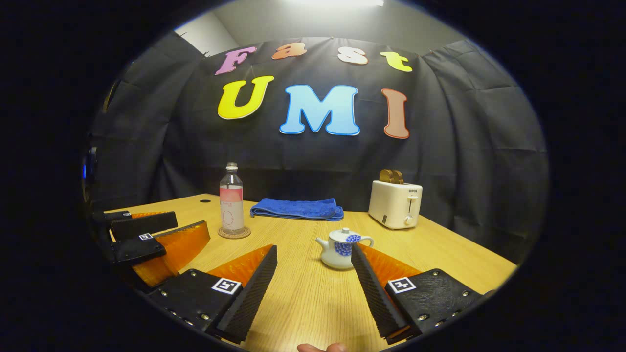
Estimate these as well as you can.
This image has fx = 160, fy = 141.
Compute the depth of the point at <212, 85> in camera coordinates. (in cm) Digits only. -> 63.9
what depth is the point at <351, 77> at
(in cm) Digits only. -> 63.3
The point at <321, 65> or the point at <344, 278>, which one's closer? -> point at <344, 278>
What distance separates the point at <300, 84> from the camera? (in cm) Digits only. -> 64.3
